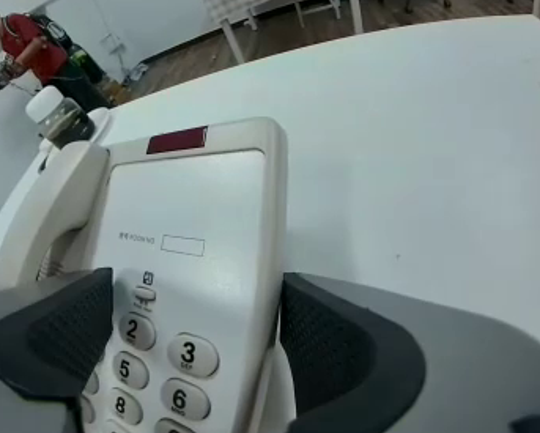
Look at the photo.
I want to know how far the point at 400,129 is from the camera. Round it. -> ~6 inches
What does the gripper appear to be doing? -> Reaching for or gripping a telephone
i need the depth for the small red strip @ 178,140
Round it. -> ~4 inches
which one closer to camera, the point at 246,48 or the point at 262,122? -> the point at 262,122
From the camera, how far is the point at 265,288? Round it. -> ~4 inches
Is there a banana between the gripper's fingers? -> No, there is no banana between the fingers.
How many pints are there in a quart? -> There are two pints in a quart.
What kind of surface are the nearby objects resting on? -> A white tabletop
